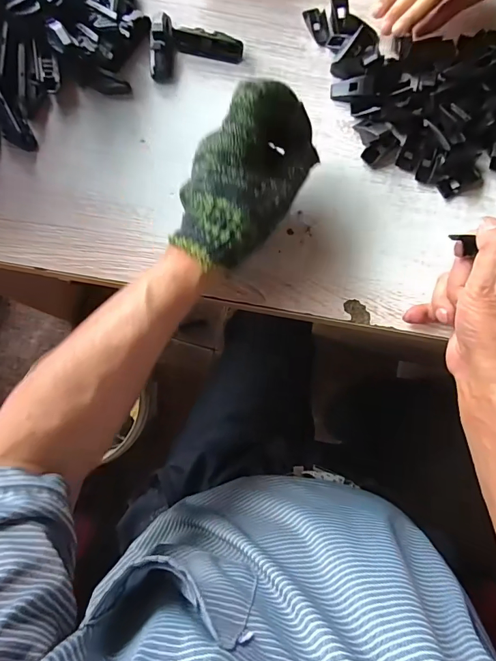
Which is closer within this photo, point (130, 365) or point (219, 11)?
point (130, 365)

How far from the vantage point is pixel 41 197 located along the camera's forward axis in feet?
1.310

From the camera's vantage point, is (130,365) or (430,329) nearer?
(130,365)

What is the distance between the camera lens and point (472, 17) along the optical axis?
0.418 metres

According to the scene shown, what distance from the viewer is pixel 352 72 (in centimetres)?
39.6

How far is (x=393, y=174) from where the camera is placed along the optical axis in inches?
15.42

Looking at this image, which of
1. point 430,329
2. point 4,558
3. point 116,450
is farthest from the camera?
point 116,450

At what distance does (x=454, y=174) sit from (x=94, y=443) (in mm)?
398

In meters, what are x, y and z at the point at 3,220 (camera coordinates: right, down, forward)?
(-0.237, -0.107, 0.395)

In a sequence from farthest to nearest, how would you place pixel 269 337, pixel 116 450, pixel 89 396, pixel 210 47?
pixel 116 450 > pixel 269 337 > pixel 210 47 > pixel 89 396

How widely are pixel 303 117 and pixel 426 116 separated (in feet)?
0.465

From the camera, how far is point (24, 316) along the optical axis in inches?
43.07

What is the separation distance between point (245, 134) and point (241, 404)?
1.249 feet

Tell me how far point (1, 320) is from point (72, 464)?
986mm

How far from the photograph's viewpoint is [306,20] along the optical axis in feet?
1.364

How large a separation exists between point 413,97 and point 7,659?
50.8cm

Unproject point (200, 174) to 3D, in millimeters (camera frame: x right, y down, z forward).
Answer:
(-37, -120, 311)

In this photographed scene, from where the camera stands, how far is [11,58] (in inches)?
15.58

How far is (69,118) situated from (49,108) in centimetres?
2.1

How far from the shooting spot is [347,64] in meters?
0.397

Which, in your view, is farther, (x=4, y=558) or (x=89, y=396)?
(x=89, y=396)

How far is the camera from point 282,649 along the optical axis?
0.776 feet

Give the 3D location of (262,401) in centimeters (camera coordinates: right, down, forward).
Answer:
(2.1, 10.0, 59.1)
